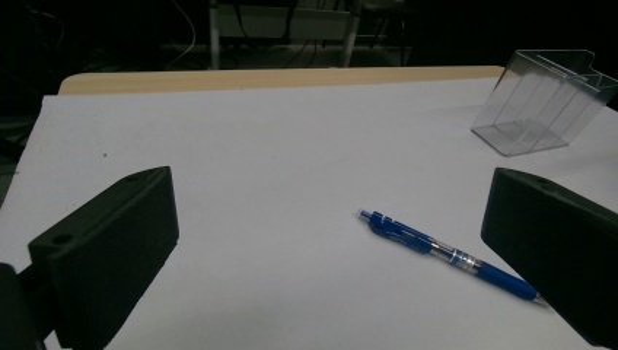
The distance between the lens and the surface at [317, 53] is 82.3 in.
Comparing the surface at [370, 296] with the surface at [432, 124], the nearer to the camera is the surface at [370, 296].
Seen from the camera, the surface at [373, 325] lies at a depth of 7.5 in.
